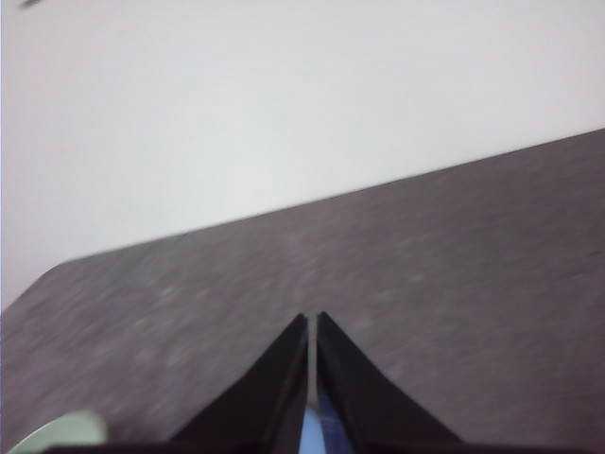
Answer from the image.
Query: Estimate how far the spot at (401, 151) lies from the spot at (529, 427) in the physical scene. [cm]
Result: 46.7 centimeters
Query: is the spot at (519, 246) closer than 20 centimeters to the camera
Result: no
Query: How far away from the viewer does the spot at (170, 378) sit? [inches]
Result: 20.2 inches
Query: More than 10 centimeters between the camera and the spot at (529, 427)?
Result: yes
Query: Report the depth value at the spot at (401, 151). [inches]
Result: 27.6 inches
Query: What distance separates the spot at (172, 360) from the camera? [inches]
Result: 21.3 inches
